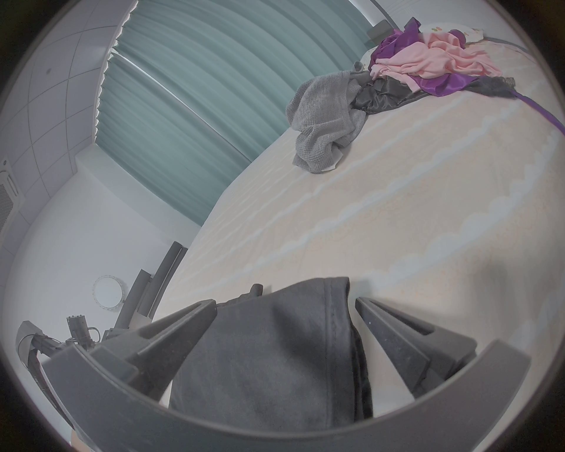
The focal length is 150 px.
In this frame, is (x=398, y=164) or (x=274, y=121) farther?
(x=274, y=121)

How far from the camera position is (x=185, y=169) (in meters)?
1.691

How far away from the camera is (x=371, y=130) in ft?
0.688

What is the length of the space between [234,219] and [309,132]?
0.343m

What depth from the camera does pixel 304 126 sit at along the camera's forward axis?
0.213 meters

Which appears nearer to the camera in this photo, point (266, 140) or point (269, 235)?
point (269, 235)

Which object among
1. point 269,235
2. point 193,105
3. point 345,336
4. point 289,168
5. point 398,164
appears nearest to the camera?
point 345,336

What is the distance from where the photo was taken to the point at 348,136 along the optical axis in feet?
0.750

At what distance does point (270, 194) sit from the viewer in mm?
355

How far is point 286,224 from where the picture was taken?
22.7 cm

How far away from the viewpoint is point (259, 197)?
0.403 meters

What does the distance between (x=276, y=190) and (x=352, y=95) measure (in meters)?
0.264

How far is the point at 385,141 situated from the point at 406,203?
4.74 inches

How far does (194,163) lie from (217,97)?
2.756 feet

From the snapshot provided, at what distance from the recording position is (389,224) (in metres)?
0.110

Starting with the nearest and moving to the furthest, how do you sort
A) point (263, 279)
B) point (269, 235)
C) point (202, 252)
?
1. point (263, 279)
2. point (269, 235)
3. point (202, 252)

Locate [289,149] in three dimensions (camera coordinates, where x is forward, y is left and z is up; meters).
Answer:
(0.516, -0.026, 0.275)

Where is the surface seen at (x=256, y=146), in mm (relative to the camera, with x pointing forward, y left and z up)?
(1425, 261, 807)

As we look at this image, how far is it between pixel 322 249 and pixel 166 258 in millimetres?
2550

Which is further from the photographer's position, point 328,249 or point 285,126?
point 285,126

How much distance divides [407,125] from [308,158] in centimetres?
15.5

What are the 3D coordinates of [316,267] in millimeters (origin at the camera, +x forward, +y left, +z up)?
(142, -32, -40)

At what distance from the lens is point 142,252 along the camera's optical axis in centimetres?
188.9
